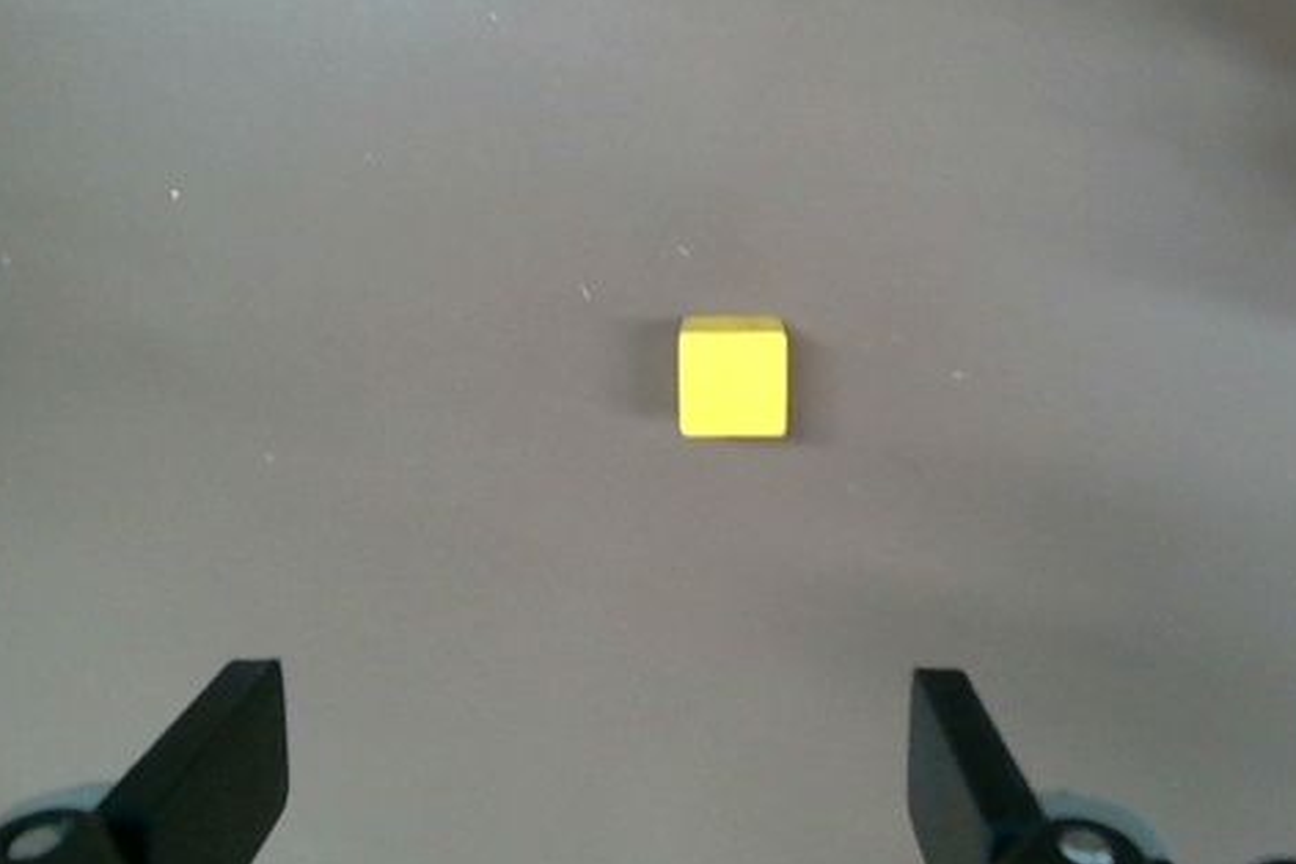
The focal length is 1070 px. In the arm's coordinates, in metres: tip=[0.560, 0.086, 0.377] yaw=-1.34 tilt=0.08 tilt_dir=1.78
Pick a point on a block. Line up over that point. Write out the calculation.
Block: pixel (733, 383)
Going straight down, the gripper lands at: (707, 354)
Gap right in the image ≈ 0.011 m
Gap up in the image ≈ -0.014 m
Image right, in the arm's axes = (cos(yaw), sin(yaw)) = (cos(-1.34), sin(-1.34)) = (0.229, -0.973)
Image up, in the arm's axes = (-sin(yaw), cos(yaw)) = (0.973, 0.229)
Move = gap right · image right + gap up · image up = 0.011 · (0.229, -0.973) + (-0.014) · (0.973, 0.229) = (-0.011, -0.014) m
Target = tip + move = (0.560, 0.086) + (-0.011, -0.014) = (0.549, 0.072) m
Distance to move = √((-0.011)² + (-0.014)²) = 0.018 m
Already lined up (within 0.02 m)? 0.018 < 0.02, so yes
